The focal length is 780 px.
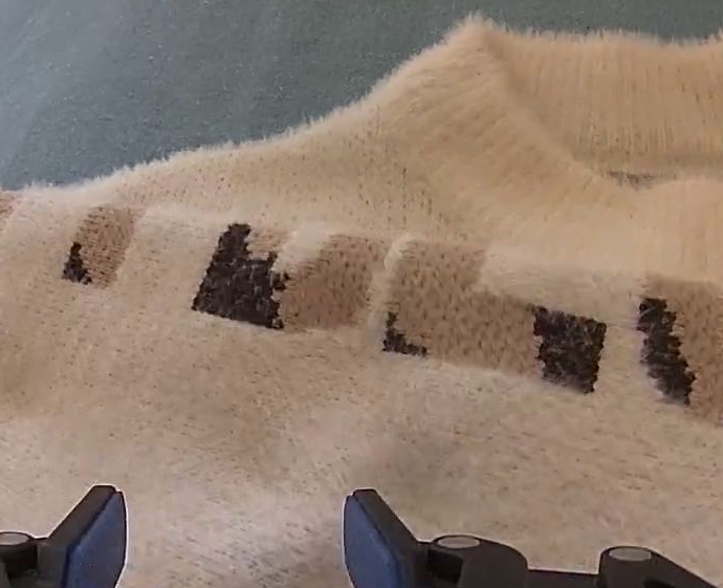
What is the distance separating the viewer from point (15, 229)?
0.792 feet

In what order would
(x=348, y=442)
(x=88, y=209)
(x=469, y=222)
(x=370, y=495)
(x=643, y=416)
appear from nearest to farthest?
(x=370, y=495)
(x=643, y=416)
(x=348, y=442)
(x=469, y=222)
(x=88, y=209)

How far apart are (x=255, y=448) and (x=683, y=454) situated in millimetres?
104

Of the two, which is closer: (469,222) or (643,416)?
(643,416)

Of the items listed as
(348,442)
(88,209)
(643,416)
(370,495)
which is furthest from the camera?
(88,209)

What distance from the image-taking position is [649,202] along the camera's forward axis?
0.19 metres

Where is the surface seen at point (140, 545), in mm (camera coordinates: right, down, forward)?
(-55, 64, 187)

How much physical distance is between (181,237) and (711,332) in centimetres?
14.7

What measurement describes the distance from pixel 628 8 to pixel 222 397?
185 millimetres

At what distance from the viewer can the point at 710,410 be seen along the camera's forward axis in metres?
0.15

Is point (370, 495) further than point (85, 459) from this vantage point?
No

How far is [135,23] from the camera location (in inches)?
13.34

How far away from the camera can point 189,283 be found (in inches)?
8.51

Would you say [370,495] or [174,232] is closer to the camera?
[370,495]

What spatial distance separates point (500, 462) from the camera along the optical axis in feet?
0.56

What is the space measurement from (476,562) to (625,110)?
151mm

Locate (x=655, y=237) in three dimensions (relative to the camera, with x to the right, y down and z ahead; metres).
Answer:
(0.073, -0.014, 0.184)

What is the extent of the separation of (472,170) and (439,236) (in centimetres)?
2.1

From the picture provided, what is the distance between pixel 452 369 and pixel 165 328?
8.2 centimetres

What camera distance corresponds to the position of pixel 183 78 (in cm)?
30.3

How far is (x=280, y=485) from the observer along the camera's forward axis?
185mm

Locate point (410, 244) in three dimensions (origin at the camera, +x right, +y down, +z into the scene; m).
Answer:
(0.012, -0.012, 0.195)

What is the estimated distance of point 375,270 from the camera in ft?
0.64
